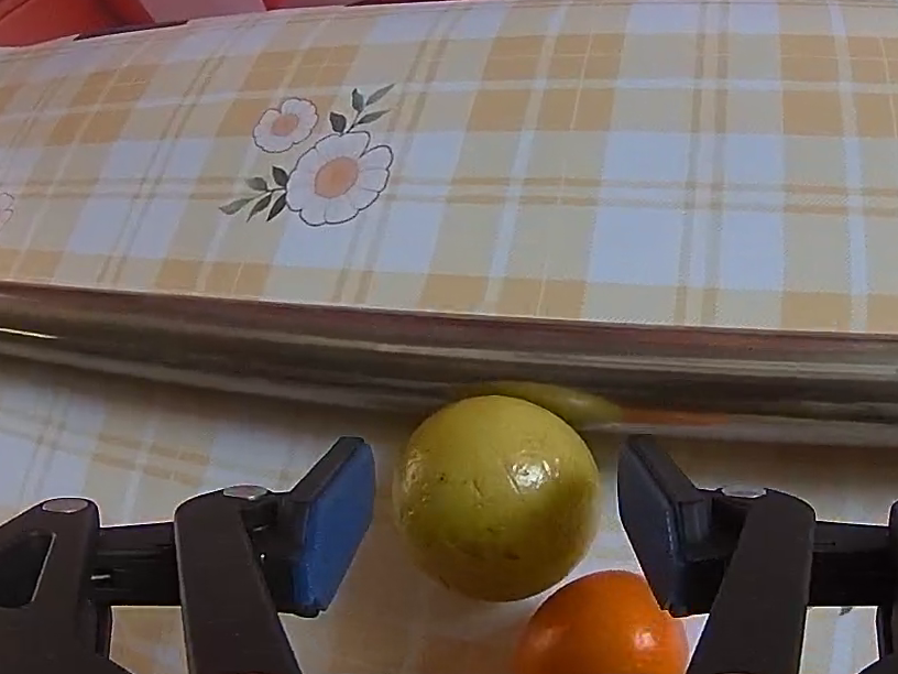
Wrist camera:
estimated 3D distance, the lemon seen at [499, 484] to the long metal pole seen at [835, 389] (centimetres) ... 7.8
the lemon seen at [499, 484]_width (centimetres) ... 4.5
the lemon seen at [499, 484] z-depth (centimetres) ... 16.7
